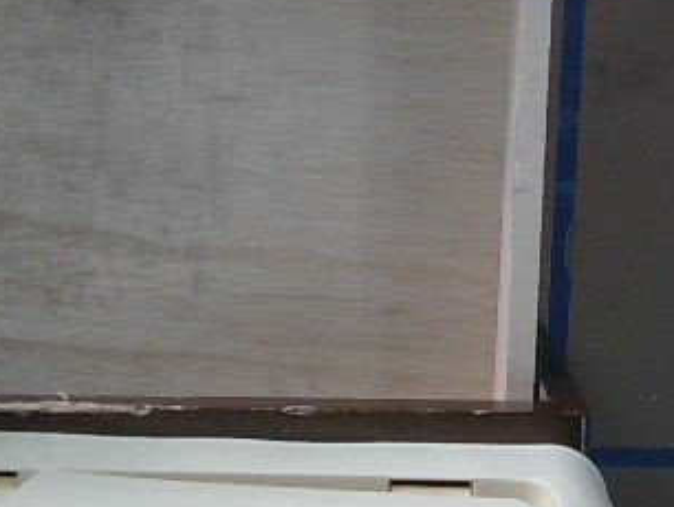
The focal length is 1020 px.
Say the depth of the surface at x=525, y=472.
=> 26.2 cm
Please tell me the depth of the surface at x=49, y=1 as seen from the camera.
=> 38.1 cm
Camera-wise, the surface at x=527, y=503 or the surface at x=56, y=173, which is closer?
=> The surface at x=527, y=503
